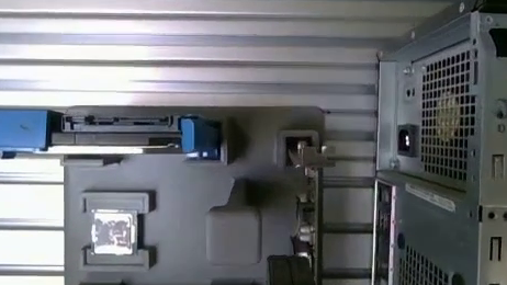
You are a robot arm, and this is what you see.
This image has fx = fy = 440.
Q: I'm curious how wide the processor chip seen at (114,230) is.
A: 3.4 cm
